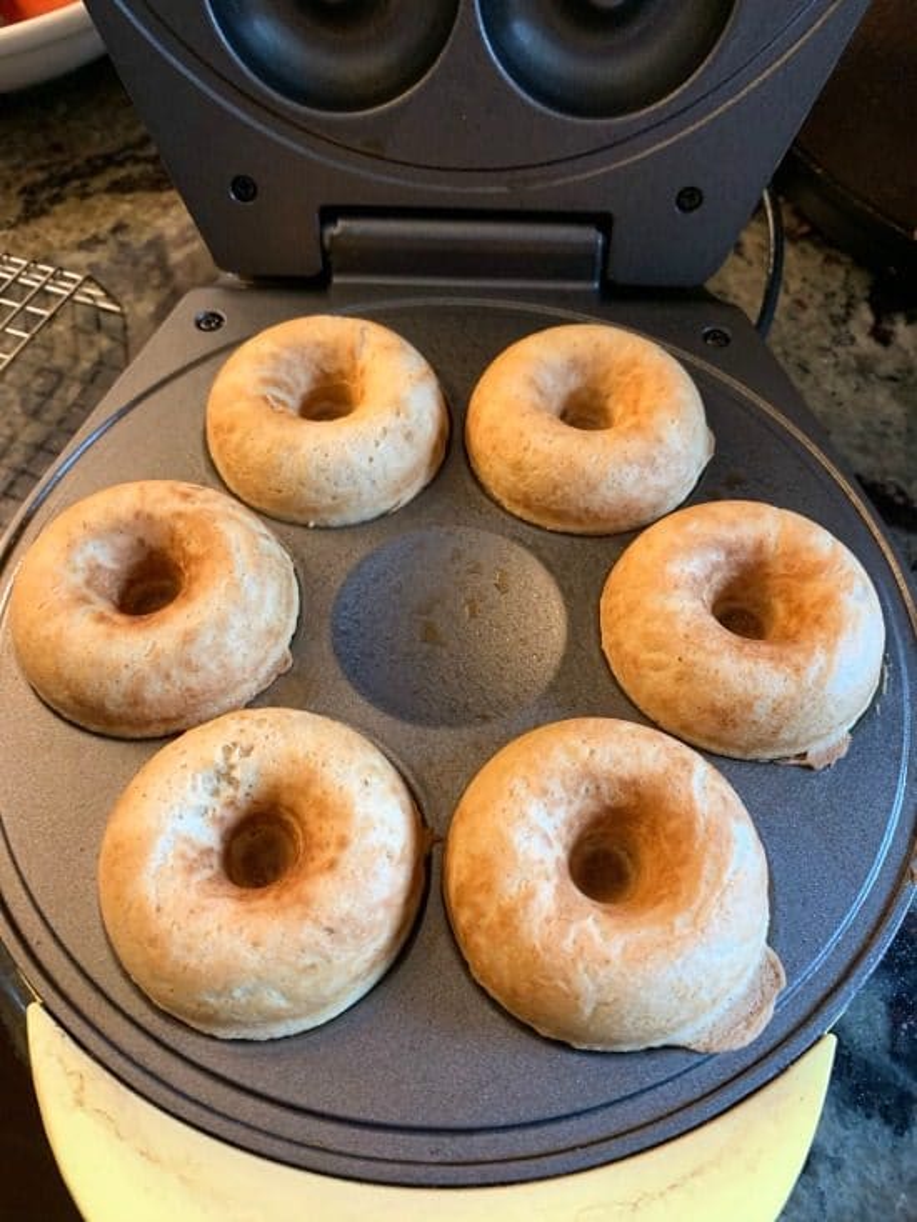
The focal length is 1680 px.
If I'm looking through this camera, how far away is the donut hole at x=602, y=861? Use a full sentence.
The donut hole at x=602, y=861 appears at a camera distance of 0.378 m.
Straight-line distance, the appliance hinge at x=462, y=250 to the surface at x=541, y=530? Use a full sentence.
Between the appliance hinge at x=462, y=250 and the surface at x=541, y=530, the distance is 0.082 m.
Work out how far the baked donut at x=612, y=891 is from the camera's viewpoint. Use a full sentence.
From the viewpoint of this photo, the baked donut at x=612, y=891 is 0.374 m away.
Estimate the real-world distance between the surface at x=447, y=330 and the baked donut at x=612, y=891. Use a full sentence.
The 3D distance between the surface at x=447, y=330 and the baked donut at x=612, y=891 comes to 0.162 m.
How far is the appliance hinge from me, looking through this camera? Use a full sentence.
The appliance hinge lies at roughly 0.447 m from the camera.
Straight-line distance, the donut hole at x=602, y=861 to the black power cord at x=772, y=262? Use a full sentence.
Measured point to point, the donut hole at x=602, y=861 and the black power cord at x=772, y=262 are 0.207 m apart.
